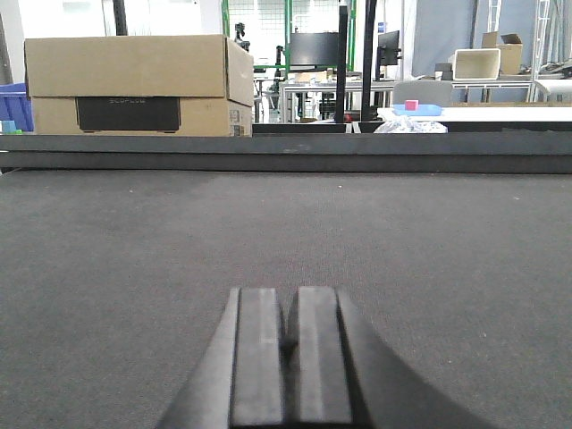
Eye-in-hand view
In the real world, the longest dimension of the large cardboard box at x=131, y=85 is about 520 mm.
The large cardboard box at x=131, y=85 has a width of 215 mm.
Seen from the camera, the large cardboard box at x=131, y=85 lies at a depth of 1008 mm.
